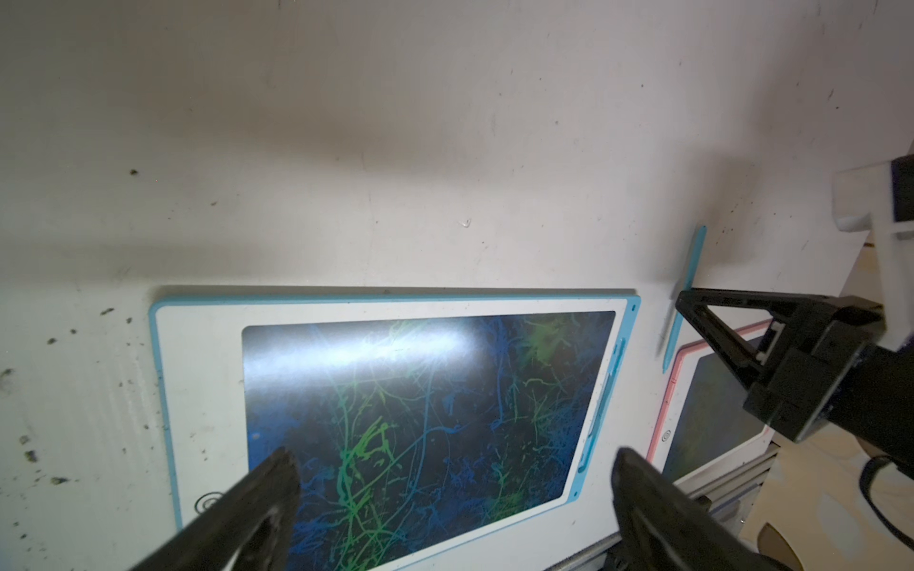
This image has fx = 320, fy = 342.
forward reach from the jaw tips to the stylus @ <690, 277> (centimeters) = 19
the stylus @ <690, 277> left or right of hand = right
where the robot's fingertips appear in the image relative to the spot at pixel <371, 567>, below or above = above
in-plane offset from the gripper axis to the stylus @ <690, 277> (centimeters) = 20 right and 3 down
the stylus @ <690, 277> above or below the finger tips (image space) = above
